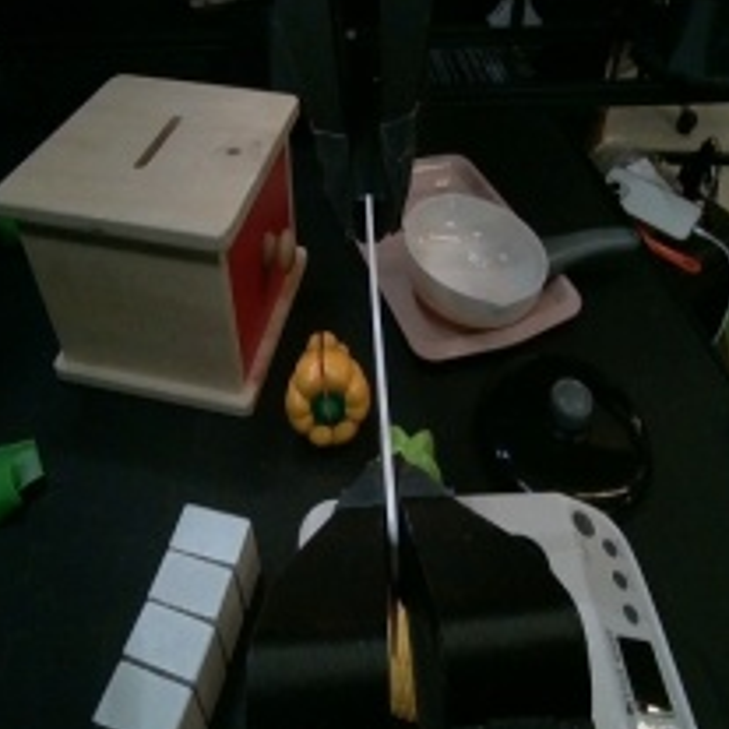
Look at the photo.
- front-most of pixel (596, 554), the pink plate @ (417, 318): Pixel (596, 554).
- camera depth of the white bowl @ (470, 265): 0.514 meters.
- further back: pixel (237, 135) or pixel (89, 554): Pixel (237, 135).
